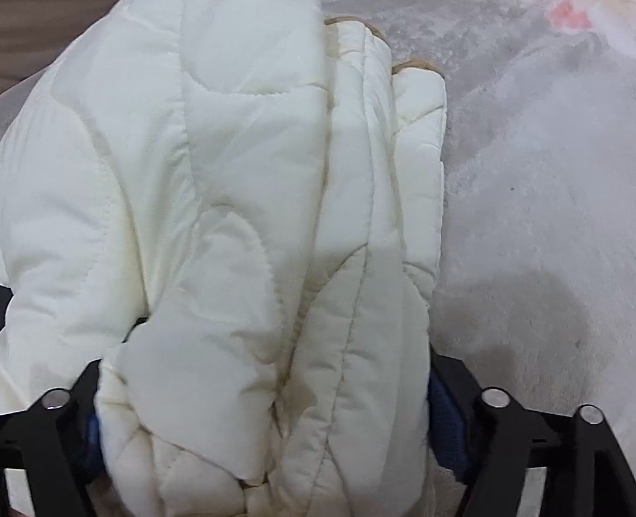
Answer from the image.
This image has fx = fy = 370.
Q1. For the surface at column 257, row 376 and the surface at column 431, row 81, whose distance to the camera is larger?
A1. The surface at column 431, row 81.

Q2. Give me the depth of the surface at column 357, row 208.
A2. About 9.5 cm from the camera.

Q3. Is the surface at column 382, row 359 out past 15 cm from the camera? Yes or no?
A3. No

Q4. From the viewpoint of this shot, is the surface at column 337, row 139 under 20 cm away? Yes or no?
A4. Yes

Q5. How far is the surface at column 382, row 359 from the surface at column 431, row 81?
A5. It's about 11.4 cm.

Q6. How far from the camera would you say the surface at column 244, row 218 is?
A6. 8.5 cm, roughly.

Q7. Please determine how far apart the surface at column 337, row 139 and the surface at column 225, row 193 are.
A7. They're about 3.5 cm apart.

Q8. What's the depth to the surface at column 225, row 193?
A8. 8.9 cm, roughly.

